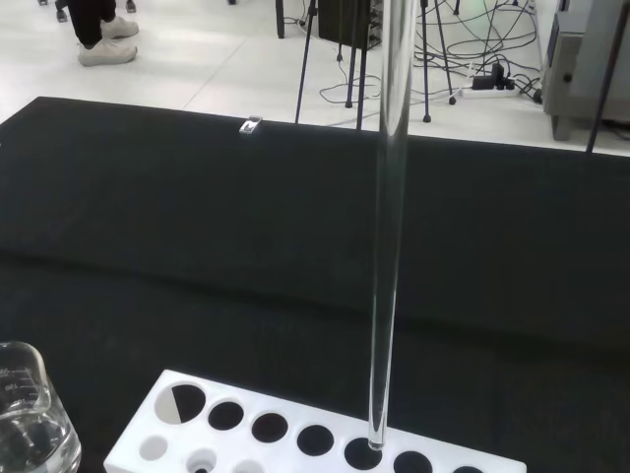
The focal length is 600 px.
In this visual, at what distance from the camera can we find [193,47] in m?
2.802

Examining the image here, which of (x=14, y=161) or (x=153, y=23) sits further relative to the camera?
(x=153, y=23)

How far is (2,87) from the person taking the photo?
2.489 metres

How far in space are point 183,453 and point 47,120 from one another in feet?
2.116

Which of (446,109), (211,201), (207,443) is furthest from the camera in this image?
(446,109)

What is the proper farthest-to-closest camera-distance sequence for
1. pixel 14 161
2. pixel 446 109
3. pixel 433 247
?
1. pixel 446 109
2. pixel 14 161
3. pixel 433 247

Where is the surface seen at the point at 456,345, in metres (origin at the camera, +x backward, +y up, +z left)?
(-0.517, -0.093, -0.119)

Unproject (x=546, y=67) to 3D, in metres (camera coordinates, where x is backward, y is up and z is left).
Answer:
(-2.287, 0.641, -0.862)

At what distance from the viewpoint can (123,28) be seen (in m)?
2.729

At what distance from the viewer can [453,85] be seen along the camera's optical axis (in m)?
2.538

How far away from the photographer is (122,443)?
1.180ft

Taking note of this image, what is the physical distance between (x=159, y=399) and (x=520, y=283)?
35.4cm

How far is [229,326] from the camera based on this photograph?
1.766ft

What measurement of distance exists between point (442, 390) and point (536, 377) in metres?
0.079

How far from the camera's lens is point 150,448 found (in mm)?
359

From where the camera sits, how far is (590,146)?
1932mm

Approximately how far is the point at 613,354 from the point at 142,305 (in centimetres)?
41.5

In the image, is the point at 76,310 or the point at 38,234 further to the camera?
the point at 38,234

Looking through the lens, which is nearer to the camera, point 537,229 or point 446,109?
point 537,229

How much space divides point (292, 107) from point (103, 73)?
2.883 feet

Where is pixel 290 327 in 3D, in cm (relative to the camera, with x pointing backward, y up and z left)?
(-53.6, -8.1, 2.4)

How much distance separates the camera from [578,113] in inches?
83.96

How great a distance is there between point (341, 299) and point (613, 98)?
6.046ft
